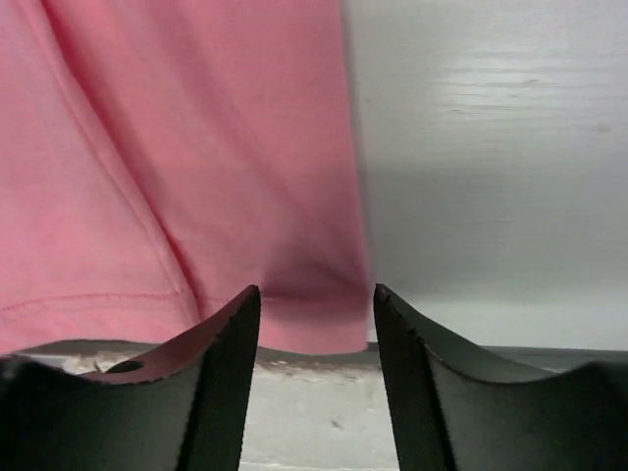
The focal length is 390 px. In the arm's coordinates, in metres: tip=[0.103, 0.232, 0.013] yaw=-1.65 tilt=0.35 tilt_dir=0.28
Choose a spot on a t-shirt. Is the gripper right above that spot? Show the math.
T-shirt: pixel (196, 147)
Spot straight below the gripper: (319, 281)
Gap right in the picture ≈ -0.041 m
Gap up in the picture ≈ 0.053 m
Picture right, in the arm's axes = (cos(yaw), sin(yaw)) = (cos(-1.65), sin(-1.65)) = (-0.079, -0.997)
Picture up, in the arm's axes = (-sin(yaw), cos(yaw)) = (0.997, -0.079)
Move = gap right × picture right + gap up × picture up = -0.041 × (-0.079, -0.997) + 0.053 × (0.997, -0.079) = (0.056, 0.037) m
Goal = tip + move = (0.103, 0.232) + (0.056, 0.037) = (0.159, 0.269) m
Length of the move = √(0.056² + 0.037²) = 0.067 m
Lined up (within 0.02 m)? 0.067 ≥ 0.02, so no
